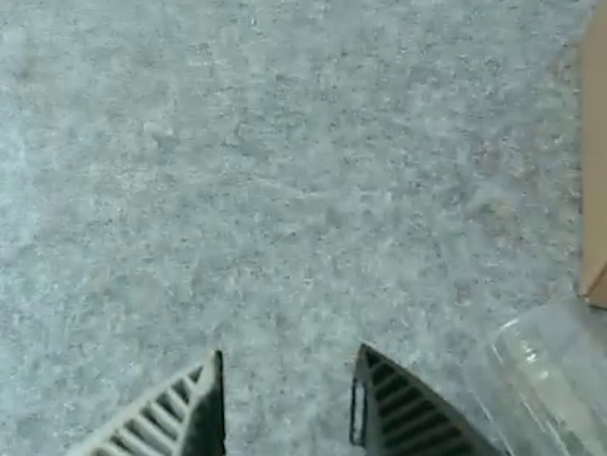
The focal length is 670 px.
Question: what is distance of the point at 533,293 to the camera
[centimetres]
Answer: 22.0 centimetres.

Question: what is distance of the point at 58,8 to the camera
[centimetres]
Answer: 29.6 centimetres.

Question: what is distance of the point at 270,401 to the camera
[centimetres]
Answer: 19.8 centimetres.

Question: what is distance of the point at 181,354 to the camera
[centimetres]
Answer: 20.6 centimetres.

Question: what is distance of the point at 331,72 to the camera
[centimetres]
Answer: 27.6 centimetres.

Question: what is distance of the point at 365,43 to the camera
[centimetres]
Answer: 28.5 centimetres.

